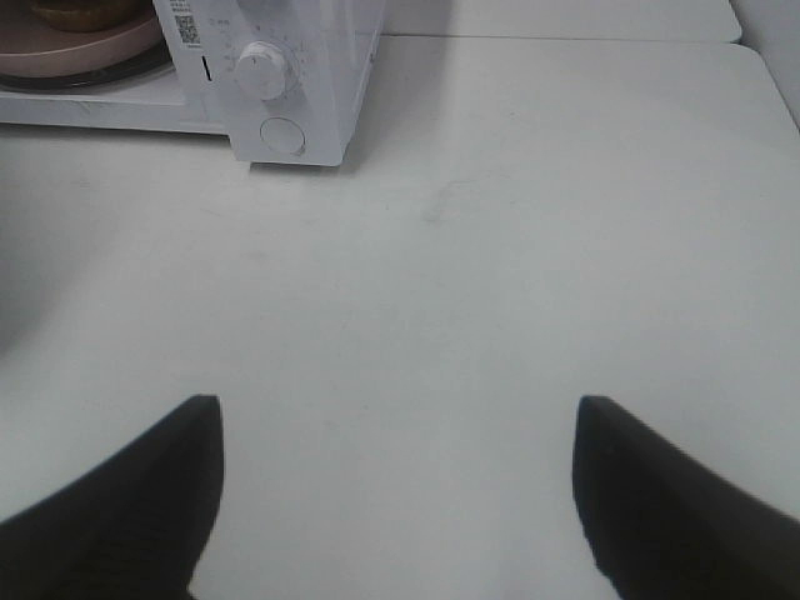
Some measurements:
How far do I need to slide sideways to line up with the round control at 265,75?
About 8.8 centimeters left, I think.
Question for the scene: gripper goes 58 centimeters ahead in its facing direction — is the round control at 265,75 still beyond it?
no
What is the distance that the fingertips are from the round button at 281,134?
approx 42.4 centimeters
